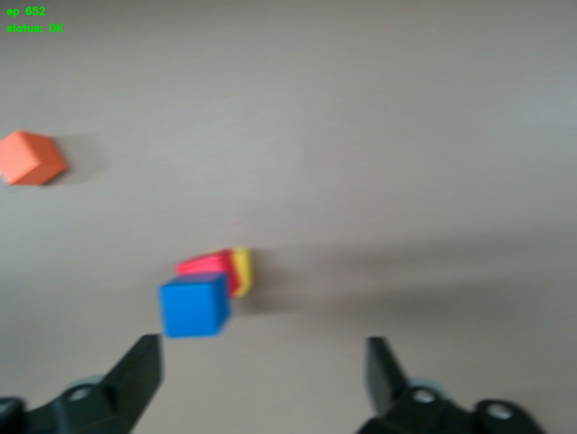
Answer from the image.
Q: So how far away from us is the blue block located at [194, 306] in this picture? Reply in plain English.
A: The range from the camera to the blue block located at [194, 306] is 12.1 inches.
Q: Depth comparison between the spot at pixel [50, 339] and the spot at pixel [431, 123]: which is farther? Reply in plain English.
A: Comparing the spot at pixel [50, 339] with the spot at pixel [431, 123], the object at greater depth is the spot at pixel [50, 339].
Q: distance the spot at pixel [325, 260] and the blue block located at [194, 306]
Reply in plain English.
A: The real-world distance between the spot at pixel [325, 260] and the blue block located at [194, 306] is approximately 7.5 inches.
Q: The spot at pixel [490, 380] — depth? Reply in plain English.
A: The spot at pixel [490, 380] has a depth from the camera of 17.2 inches.
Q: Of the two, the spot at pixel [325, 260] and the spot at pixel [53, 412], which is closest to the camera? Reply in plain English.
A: Of the spot at pixel [53, 412] and the spot at pixel [325, 260], the one nearer the lens is the spot at pixel [53, 412].
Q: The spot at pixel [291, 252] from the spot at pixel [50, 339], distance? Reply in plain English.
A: From the spot at pixel [291, 252] to the spot at pixel [50, 339] it is 14.4 inches.
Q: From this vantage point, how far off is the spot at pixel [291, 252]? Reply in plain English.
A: The spot at pixel [291, 252] sits 17.6 inches from the camera.
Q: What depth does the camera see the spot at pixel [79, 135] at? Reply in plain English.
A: The depth at the spot at pixel [79, 135] is 18.3 inches.
